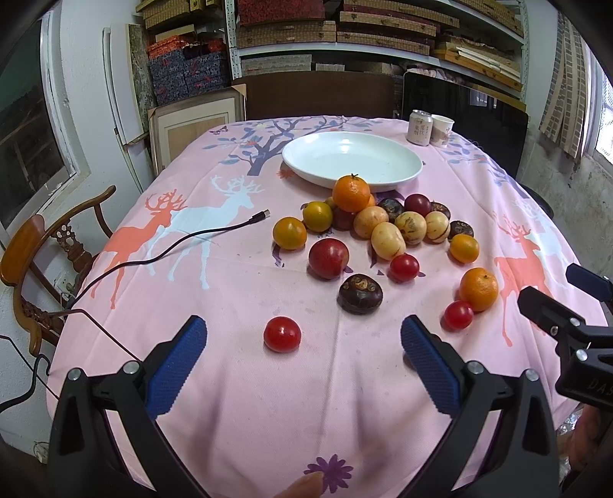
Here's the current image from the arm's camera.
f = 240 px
If the box drawn around the big orange at (477, 286) is expanded until it covers the red tomato at (282, 332) too, which vertical edge of the box stays where it was, the right or left one? -> right
If the big orange at (477, 286) were pushed toward the right edge of the photo, would it get horizontally farther from the red tomato at (282, 332)? -> yes
